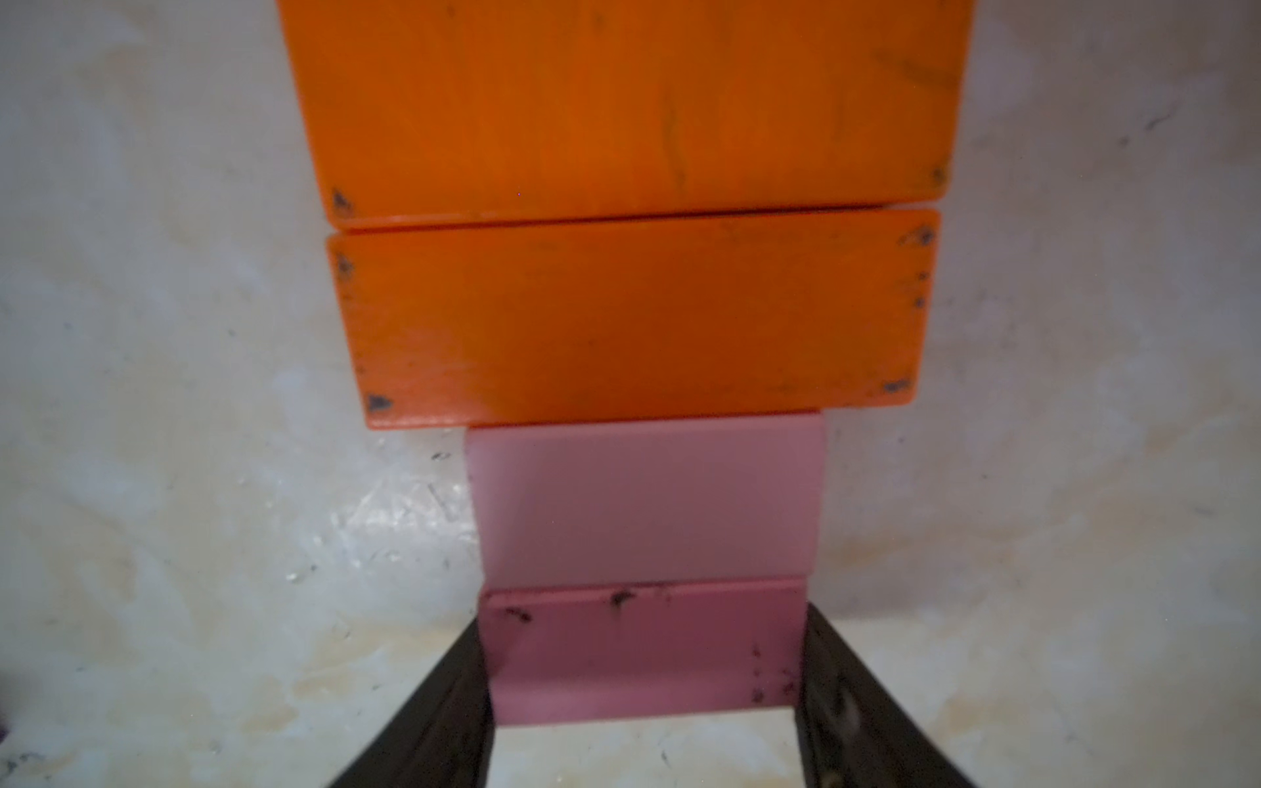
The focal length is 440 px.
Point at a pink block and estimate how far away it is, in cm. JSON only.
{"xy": [689, 499], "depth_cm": 7.6}
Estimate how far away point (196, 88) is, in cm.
7.1
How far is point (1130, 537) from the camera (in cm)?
10.0
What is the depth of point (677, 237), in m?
0.065
